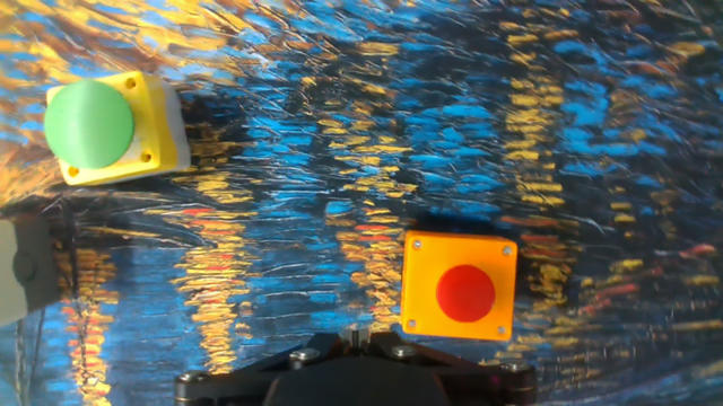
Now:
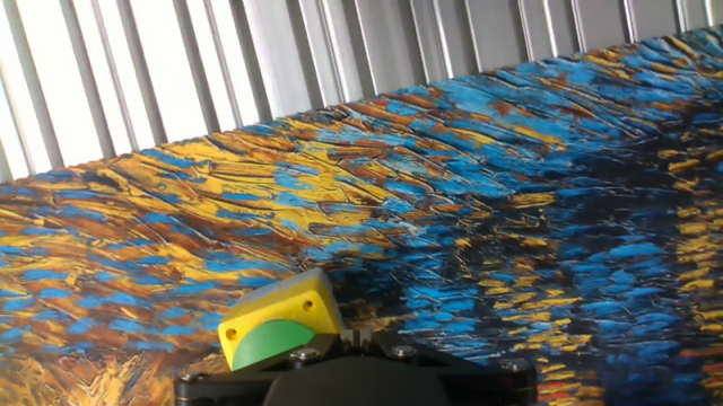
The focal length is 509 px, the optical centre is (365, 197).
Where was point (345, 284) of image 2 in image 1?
[193, 106]
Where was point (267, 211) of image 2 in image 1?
[132, 27]
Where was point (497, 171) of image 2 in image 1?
[349, 17]
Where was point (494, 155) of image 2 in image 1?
[348, 1]
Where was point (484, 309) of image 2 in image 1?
[319, 147]
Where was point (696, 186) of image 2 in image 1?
[532, 61]
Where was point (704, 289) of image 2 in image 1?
[529, 160]
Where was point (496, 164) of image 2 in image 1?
[349, 10]
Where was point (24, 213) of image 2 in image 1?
out of view
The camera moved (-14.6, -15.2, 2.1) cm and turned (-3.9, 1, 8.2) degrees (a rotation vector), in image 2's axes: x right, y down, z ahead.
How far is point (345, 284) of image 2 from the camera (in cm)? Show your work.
Match in image 1: (193, 106)
Lens distortion: small
With the camera's turn undone = (193, 106) rotated by (3.9, -1, -8.2) degrees = (167, 96)
Parallax in y = 96 - 284 = -188 px
Pixels from centre = 96 - 197 = -101 px
Depth = (focal length · move down - pixels from centre · move ahead) / parallax = (509 · (-15.2) - (-101) · 2.1) / (-188) = (-7736.8 - (-212.1)) / (-188) = -7524.7 / (-188) = 40.0 cm
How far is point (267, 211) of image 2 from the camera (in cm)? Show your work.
Match in image 1: (132, 27)
Lens distortion: small
With the camera's turn undone = (132, 27) rotated by (3.9, -1, -8.2) degrees = (90, 23)
Parallax in y = 23 - 211 = -188 px
Pixels from centre = 23 - 197 = -174 px
Depth = (focal length · move down - pixels from centre · move ahead) / parallax = (509 · (-15.2) - (-174) · 2.1) / (-188) = (-7736.8 - (-365.4)) / (-188) = -7371.4 / (-188) = 39.2 cm
